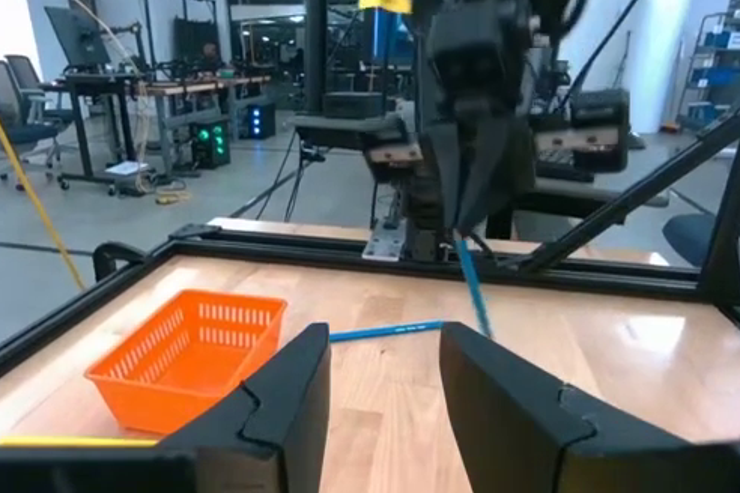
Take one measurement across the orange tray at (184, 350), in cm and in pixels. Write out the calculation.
True span ≈ 16.2 cm
Edges: (114, 417), (258, 296)
Span in the image = √((258 - 114)² + (417 - 296)²) = 188 px
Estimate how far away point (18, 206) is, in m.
3.769
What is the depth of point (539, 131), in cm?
31.9
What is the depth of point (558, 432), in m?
0.061
